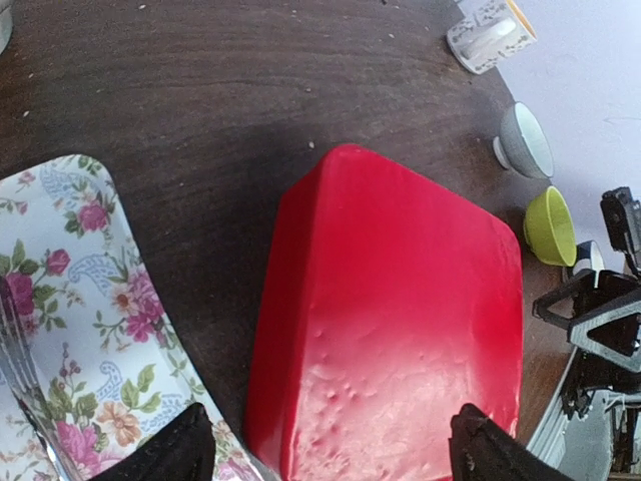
Input: As seen in the photo, which lies farther from the camera: the surface at (424, 445) or the surface at (194, 245)?
Output: the surface at (194, 245)
Input: As seen in the photo, which lies farther from the camera: the surface at (166, 113) or the surface at (390, 120)?
Output: the surface at (390, 120)
Input: As seen in the photo, which lies farther from the camera: the surface at (154, 213) or the surface at (246, 135)?
Output: the surface at (246, 135)
Input: What distance is the surface at (319, 417) from the camera at?
Output: 133 mm
Input: What's the length of the vector from the surface at (424, 445) to the surface at (319, 417)?
Output: 67 mm
Input: I'd like to know the distance between the surface at (166, 113) and the surface at (246, 135).
Output: 57 mm
